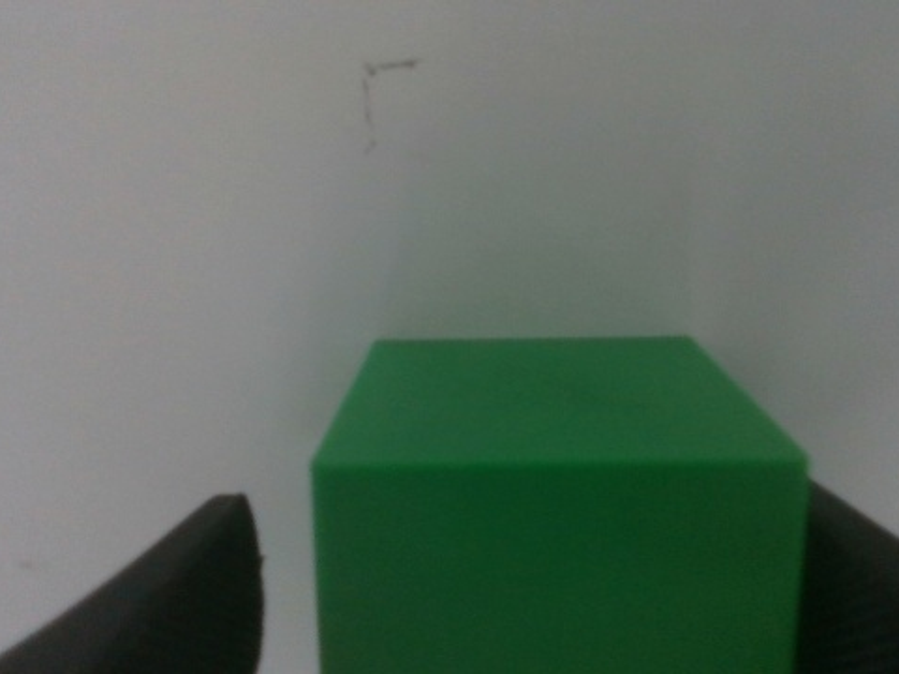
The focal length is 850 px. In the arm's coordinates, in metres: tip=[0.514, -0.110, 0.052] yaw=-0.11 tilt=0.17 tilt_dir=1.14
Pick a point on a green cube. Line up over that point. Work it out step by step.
Green cube: pixel (557, 497)
Going straight down, the gripper lands at: (516, 557)
Gap right in the picture ≈ 0.004 m
Gap up in the picture ≈ 0.017 m
Picture right, in the arm's axes = (cos(yaw), sin(yaw)) = (cos(-0.11), sin(-0.11)) = (0.994, -0.110)
Picture up, in the arm's axes = (-sin(yaw), cos(yaw)) = (0.110, 0.994)
Move = gap right · picture right + gap up · picture up = 0.004 · (0.994, -0.110) + 0.017 · (0.110, 0.994) = (0.006, 0.016) m
Goal = tip + move = (0.514, -0.110) + (0.006, 0.016) = (0.520, -0.094) m
Length of the move = √(0.006² + 0.016²) = 0.017 m
Lined up already (within 0.02 m)? 0.017 < 0.02, so yes
